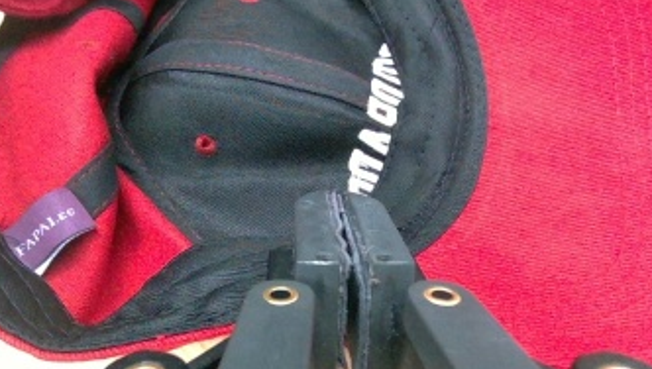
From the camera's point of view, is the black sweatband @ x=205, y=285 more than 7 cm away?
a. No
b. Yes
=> b.
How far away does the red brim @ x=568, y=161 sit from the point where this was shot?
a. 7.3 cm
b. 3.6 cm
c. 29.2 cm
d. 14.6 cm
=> d.
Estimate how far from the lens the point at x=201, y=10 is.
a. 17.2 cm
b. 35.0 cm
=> a.
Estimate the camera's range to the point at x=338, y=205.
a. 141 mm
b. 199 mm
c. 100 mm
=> c.
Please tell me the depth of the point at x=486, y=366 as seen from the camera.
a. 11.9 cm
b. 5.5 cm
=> b.
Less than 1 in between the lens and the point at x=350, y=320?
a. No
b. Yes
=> a.
